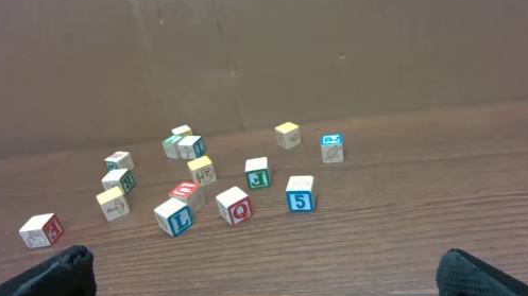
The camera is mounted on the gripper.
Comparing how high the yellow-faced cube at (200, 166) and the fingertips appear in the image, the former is higher.
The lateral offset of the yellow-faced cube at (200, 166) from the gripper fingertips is 107 mm to the left.
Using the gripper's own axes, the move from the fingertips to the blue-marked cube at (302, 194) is 30 mm to the right, 150 mm down and 261 mm forward.
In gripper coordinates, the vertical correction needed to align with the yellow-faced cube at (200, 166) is 165 mm down.
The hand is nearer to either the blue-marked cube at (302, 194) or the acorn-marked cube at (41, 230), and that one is the blue-marked cube.
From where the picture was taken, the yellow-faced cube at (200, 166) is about 488 mm away.
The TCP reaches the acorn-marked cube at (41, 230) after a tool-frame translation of 288 mm to the left, 205 mm down and 262 mm forward.
